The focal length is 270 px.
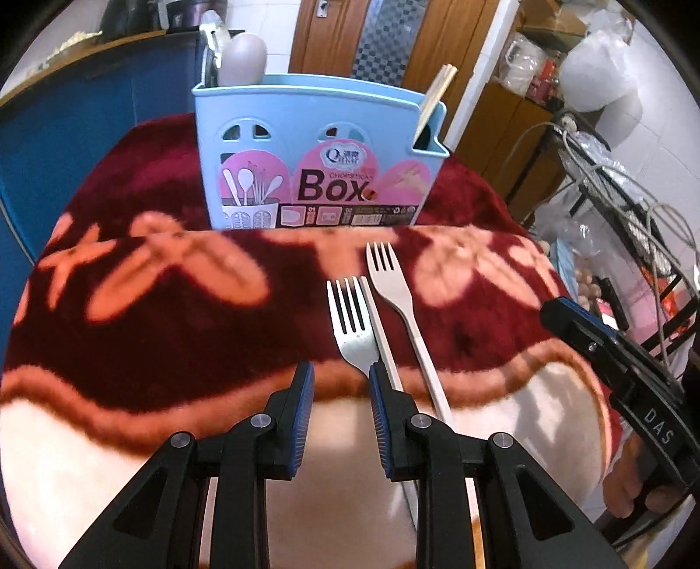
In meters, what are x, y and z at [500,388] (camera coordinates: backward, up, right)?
(-0.156, -0.060, 0.107)

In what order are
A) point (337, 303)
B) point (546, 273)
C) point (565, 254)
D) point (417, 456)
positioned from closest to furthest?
1. point (417, 456)
2. point (337, 303)
3. point (546, 273)
4. point (565, 254)

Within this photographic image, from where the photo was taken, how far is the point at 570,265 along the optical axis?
1.244 feet

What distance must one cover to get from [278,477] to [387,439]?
3.5 centimetres

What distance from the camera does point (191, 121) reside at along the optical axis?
1.013ft

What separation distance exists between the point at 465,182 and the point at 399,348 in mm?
277

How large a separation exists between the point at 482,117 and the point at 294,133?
3.960 ft

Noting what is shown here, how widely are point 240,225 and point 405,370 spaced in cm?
16.0

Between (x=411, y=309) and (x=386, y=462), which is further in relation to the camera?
(x=411, y=309)

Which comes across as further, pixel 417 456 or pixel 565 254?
pixel 565 254

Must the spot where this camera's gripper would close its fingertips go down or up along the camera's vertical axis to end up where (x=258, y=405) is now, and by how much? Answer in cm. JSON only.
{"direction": "down", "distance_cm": 1.9}

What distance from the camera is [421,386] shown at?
5.83 inches

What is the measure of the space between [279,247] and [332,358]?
0.090 meters

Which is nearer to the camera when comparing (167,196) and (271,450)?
(271,450)

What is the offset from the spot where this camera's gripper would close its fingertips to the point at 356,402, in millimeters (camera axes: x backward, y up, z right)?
(-6, -20, 7)

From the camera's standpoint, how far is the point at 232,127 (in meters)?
0.130

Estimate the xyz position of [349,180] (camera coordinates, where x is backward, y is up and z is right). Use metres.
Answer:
(-0.181, 0.086, 0.004)

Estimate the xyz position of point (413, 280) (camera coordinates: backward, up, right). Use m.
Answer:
(-0.195, 0.014, 0.051)

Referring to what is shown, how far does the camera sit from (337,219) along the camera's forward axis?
0.211 m

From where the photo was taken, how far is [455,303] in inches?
7.50

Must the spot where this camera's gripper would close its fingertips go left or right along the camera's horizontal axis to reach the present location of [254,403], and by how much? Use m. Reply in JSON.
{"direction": "left", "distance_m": 0.045}

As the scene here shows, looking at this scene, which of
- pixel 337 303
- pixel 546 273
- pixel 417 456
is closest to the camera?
pixel 417 456

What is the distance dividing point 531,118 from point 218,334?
104.6 centimetres

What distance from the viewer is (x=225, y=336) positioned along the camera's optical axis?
5.54 inches

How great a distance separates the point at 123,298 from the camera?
13.6 centimetres

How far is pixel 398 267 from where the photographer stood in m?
0.197

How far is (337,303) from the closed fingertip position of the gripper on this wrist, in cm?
4.9
